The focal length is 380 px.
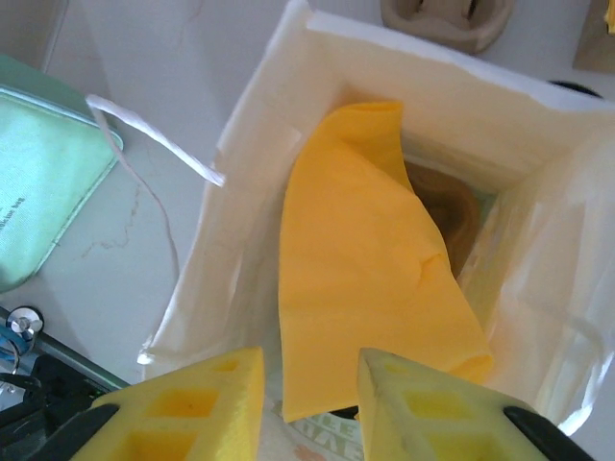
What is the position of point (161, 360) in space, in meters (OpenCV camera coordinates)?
(-0.056, 0.051, 0.147)

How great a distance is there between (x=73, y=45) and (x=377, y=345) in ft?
1.78

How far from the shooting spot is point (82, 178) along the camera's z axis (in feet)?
1.39

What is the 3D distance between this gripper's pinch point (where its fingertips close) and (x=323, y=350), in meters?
0.08

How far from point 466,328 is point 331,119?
116mm

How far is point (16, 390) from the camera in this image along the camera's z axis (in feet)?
1.49

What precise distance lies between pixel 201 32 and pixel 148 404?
46.2 centimetres

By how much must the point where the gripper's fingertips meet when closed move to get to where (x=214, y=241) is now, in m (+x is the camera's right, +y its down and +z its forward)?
(-0.037, -0.029, 0.055)

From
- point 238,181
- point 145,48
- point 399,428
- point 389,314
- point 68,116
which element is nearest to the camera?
point 399,428

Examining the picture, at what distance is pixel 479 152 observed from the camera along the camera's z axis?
0.22 meters

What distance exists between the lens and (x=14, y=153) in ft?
1.12

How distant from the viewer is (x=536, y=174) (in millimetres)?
200

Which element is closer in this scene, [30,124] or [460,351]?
[460,351]

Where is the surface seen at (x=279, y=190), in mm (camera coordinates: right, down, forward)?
(-13, -20, 191)

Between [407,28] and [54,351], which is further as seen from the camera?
[54,351]

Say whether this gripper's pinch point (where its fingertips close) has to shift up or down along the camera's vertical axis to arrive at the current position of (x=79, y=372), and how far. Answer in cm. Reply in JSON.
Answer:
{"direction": "down", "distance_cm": 14.0}

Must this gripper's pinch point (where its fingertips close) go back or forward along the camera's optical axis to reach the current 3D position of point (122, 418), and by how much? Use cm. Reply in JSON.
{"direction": "back", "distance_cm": 3.4}

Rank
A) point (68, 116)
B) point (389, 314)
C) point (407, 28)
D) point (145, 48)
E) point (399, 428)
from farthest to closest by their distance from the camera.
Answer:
point (145, 48) → point (68, 116) → point (407, 28) → point (389, 314) → point (399, 428)

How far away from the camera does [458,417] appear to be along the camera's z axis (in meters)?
0.07

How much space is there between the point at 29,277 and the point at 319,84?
497 mm

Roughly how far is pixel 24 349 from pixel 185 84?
38.4cm

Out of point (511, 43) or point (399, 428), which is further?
point (511, 43)

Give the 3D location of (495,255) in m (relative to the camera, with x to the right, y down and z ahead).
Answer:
(0.125, 0.017, 0.247)

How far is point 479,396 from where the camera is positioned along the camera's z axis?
0.07 metres

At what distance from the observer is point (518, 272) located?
0.498 ft

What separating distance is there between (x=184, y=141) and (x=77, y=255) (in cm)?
20.4

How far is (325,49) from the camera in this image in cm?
14.5
